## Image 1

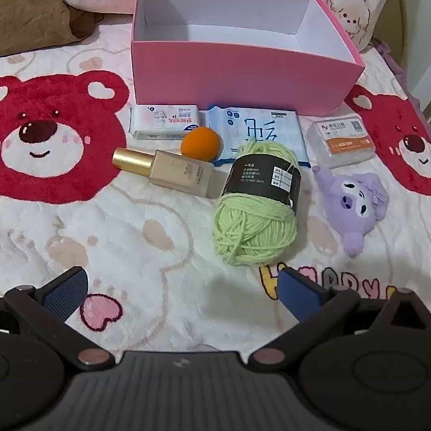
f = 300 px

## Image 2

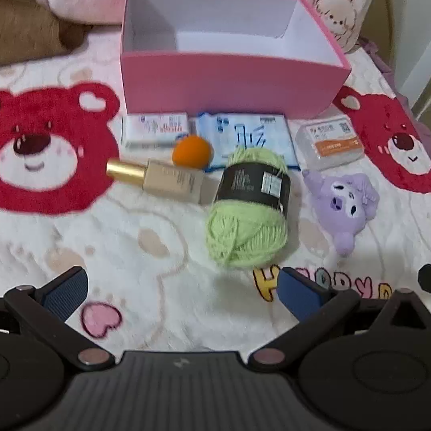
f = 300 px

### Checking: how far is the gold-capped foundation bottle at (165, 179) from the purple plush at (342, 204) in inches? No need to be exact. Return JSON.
{"value_in": 8}

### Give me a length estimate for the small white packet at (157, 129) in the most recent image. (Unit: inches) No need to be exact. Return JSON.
{"value_in": 3}

